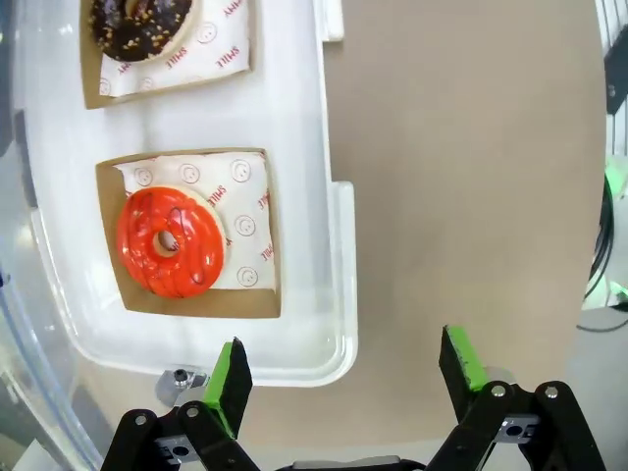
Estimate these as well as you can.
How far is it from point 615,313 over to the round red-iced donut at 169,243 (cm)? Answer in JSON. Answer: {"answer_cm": 65.5}
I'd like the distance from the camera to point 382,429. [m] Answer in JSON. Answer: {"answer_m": 0.359}
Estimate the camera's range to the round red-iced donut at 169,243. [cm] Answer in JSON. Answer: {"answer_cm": 26.6}
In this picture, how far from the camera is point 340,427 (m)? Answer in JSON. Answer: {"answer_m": 0.360}
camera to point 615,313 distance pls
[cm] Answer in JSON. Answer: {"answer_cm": 43.1}
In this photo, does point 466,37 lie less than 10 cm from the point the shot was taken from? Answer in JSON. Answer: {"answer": false}
